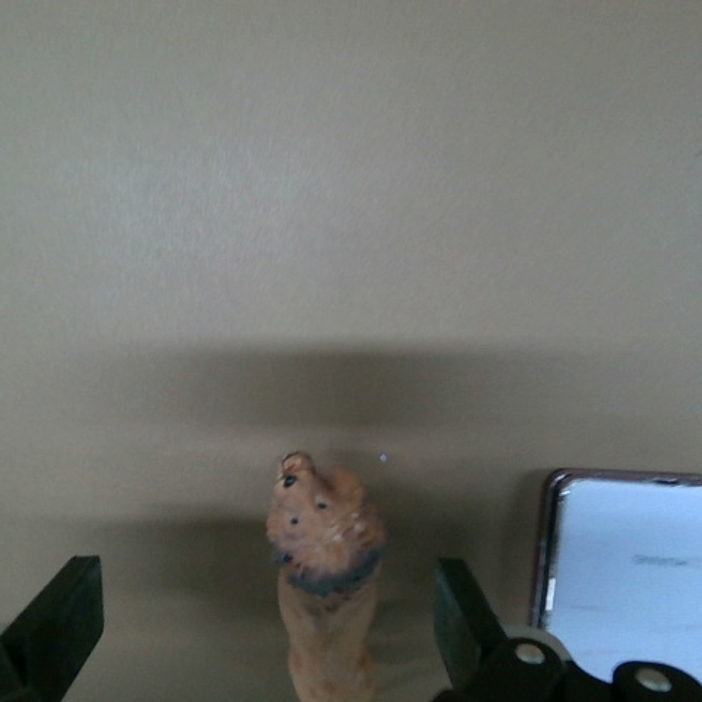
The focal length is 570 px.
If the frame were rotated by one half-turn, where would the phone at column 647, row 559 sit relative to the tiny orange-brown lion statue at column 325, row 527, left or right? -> left
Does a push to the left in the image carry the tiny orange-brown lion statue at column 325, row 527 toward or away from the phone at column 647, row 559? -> away from
